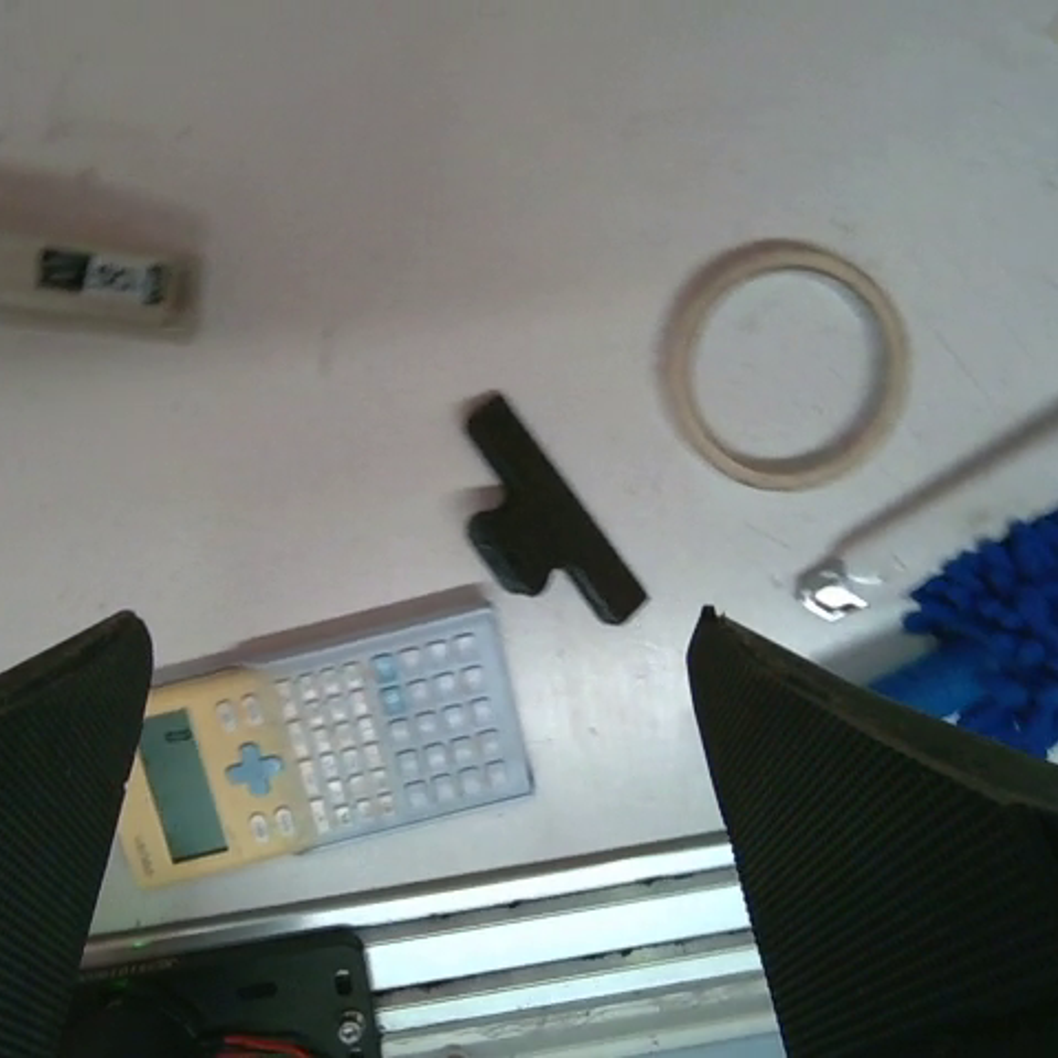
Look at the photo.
How far does the camera sit from the tan tape roll at column 748, row 263? 33.0 cm, roughly.
I need the width of the tan tape roll at column 748, row 263. roughly 9.7 cm
Quick one: depth of the calculator at column 380, row 728? I'd estimate 33.2 cm.
